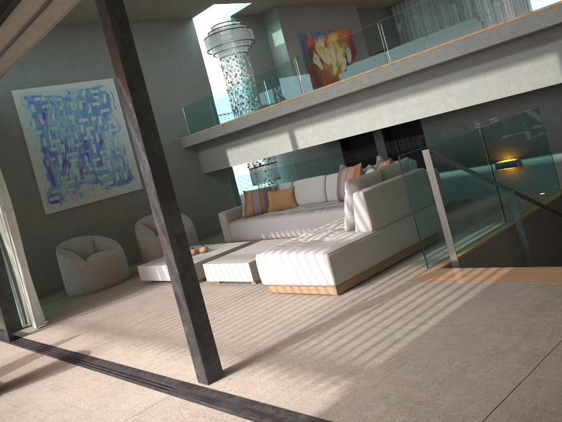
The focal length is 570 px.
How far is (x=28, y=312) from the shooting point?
7177 mm

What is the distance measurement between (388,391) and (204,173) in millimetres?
8742

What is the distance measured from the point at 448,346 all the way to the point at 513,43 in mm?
4072

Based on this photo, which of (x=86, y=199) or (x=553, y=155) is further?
(x=86, y=199)

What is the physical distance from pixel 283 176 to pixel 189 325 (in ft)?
22.1

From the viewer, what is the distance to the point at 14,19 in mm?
4851

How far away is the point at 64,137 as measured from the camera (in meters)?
9.61

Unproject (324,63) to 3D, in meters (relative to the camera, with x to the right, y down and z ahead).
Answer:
(0.62, -2.09, 7.98)

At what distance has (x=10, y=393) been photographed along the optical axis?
4788 millimetres

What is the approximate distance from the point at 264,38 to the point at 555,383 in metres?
11.1

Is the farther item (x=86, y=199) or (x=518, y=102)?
(x=86, y=199)

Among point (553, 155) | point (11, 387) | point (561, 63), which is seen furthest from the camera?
point (553, 155)

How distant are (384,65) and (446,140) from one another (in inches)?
83.3

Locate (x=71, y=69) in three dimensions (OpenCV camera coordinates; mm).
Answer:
(-3589, -2428, 9778)

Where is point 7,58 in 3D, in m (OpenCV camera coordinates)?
(-2.88, -1.60, 6.00)

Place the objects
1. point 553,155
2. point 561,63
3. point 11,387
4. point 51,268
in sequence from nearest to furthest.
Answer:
point 11,387 < point 561,63 < point 553,155 < point 51,268

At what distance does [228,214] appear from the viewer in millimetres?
8886

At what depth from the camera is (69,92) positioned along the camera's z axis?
31.8 feet

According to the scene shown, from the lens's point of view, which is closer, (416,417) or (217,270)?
(416,417)

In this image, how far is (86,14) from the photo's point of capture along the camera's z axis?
31.0ft

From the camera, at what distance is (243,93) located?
31.2 feet

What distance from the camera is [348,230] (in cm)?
534

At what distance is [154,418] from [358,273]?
2.10m
